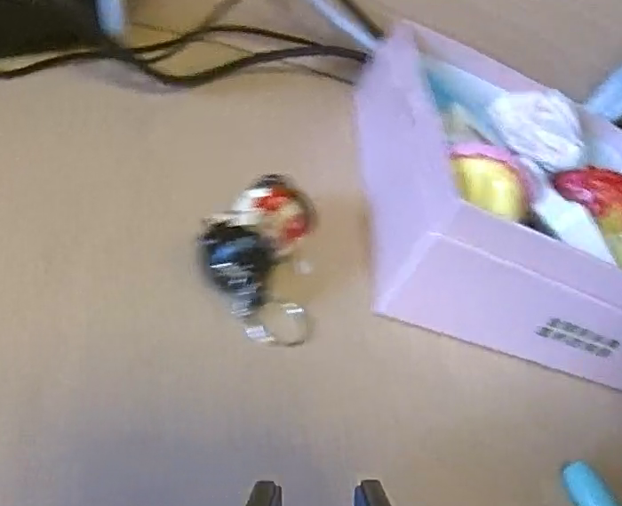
camera distance: the point at column 49, row 52 less than the point at column 19, row 240? Format: JSON
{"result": false}
camera distance: the point at column 247, row 263 less than the point at column 51, row 357? Format: JSON
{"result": false}
camera distance: the point at column 271, row 85 less than the point at column 372, row 420? Format: JSON
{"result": false}
Find the distance between the point at column 77, row 154 and the camera. (Unit: millimetres) Format: JSON
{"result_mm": 286}
Let me check the distance from the point at column 49, row 52 to the point at column 271, row 85. (Unit: millimetres) Format: JSON
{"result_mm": 137}
Give me the direct distance from the point at column 247, row 263 to the point at column 372, row 420. (Unit: millimetres) Format: JSON
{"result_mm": 76}
